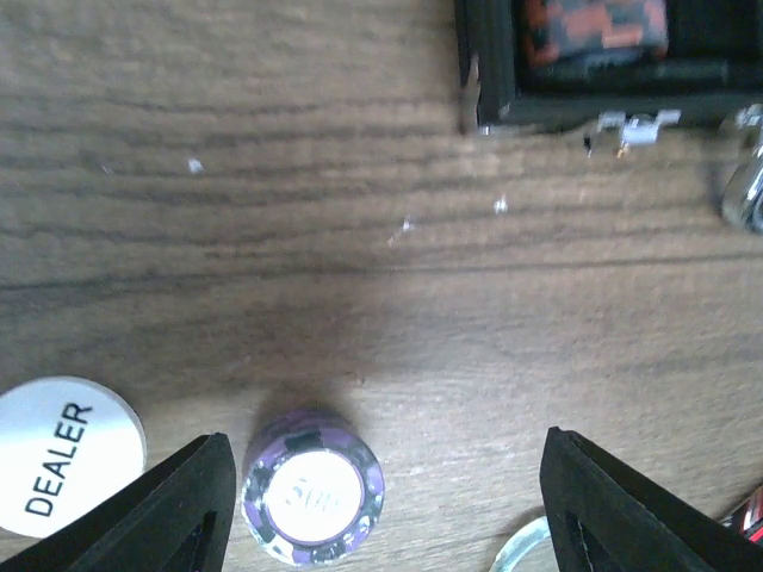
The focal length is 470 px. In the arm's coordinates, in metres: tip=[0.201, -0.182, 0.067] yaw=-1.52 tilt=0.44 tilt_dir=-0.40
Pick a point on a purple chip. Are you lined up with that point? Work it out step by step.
Purple chip: pixel (314, 486)
Going straight down, the gripper lands at: (352, 387)
Gap right in the picture ≈ -0.014 m
Gap up in the picture ≈ -0.022 m
Picture right, in the arm's axes = (cos(yaw), sin(yaw)) = (cos(-1.52), sin(-1.52)) = (0.051, -0.999)
Picture up, in the arm's axes = (-sin(yaw), cos(yaw)) = (0.999, 0.051)
Move = gap right × picture right + gap up × picture up = -0.014 × (0.051, -0.999) + (-0.022) × (0.999, 0.051) = (-0.023, 0.013) m
New position = tip + move = (0.201, -0.182) + (-0.023, 0.013) = (0.178, -0.169) m
Distance to move = √((-0.023)² + 0.013²) = 0.026 m
Lined up (within 0.02 m)? 0.026 ≥ 0.02, so no
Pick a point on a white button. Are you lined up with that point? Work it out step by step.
White button: pixel (59, 454)
Going straight down, the gripper lands at: (352, 387)
Gap right in the picture ≈ -0.087 m
Gap up in the picture ≈ -0.015 m
Picture right, in the arm's axes = (cos(yaw), sin(yaw)) = (cos(-1.52), sin(-1.52)) = (0.051, -0.999)
Picture up, in the arm's axes = (-sin(yaw), cos(yaw)) = (0.999, 0.051)
Move = gap right × picture right + gap up × picture up = -0.087 × (0.051, -0.999) + (-0.015) × (0.999, 0.051) = (-0.019, 0.086) m
New position = tip + move = (0.201, -0.182) + (-0.019, 0.086) = (0.182, -0.096) m
Distance to move = √((-0.019)² + 0.086²) = 0.088 m
Lined up (within 0.02 m)? 0.088 ≥ 0.02, so no
